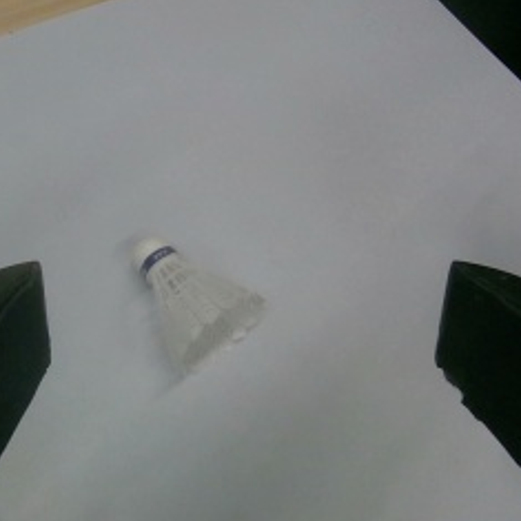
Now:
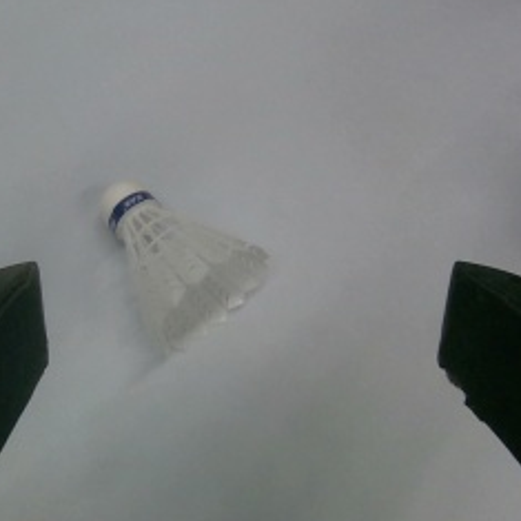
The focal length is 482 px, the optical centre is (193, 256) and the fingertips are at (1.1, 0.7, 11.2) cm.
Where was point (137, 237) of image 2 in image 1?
[163, 283]
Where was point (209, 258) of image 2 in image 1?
[220, 303]
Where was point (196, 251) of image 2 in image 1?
[210, 298]
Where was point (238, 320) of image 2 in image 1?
[241, 347]
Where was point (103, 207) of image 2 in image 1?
[135, 258]
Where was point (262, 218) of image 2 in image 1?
[262, 266]
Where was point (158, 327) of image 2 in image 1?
[179, 354]
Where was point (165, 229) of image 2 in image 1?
[185, 278]
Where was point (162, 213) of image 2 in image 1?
[184, 265]
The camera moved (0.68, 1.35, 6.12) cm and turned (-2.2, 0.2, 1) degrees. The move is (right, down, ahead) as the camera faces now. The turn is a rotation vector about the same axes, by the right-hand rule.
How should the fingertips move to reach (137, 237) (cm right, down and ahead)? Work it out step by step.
Match in image 1: (163, 283)
Lens distortion: small
Corrected for the turn = (163, 283) rotated by (2.2, -0.2, -1) degrees = (162, 265)
Parallax in y = 265 - 237 = 28 px
Pixels from centre = 265 - 256 = 9 px
Depth = (focal length * move down - pixels from centre * move ahead) / parallax = (482 * 1.35 - 9 * 6.12) / 28 = (650.7 - 55.08) / 28 = 595.62 / 28 = 21.3 cm
Right of the camera = (x - centre x) * depth / focal length = (137 - 193) * 21.3 / 482 = -2.5 cm
Down from the camera = (y - centre y) * depth / focal length = (237 - 256) * 21.3 / 482 = -0.8 cm
Offset = (right, down, depth) - fingertips = (-2.5, -0.8, 21.3) - (1.1, 0.7, 11.2) = (-3.6, -1.5, 10.1) cm
Between the fingers? no
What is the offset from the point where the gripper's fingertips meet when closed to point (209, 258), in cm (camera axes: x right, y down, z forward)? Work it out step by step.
Match in image 1: (220, 303)
Lens distortion: small
Corrected for the turn = (220, 303) rotated by (2.2, -0.2, -1) degrees = (219, 284)
Parallax in y = 284 - 258 = 26 px
Pixels from centre = 284 - 256 = 28 px
Depth = (focal length * move down - pixels from centre * move ahead) / parallax = (482 * 1.35 - 28 * 6.12) / 26 = (650.7 - 171.36) / 26 = 479.34 / 26 = 18.4 cm
Right of the camera = (x - centre x) * depth / focal length = (209 - 193) * 18.4 / 482 = 0.6 cm
Down from the camera = (y - centre y) * depth / focal length = (258 - 256) * 18.4 / 482 = 0.1 cm
Offset = (right, down, depth) - fingertips = (0.6, 0.1, 18.4) - (1.1, 0.7, 11.2) = (-0.5, -0.6, 7.2) cm
Between the fingers? no
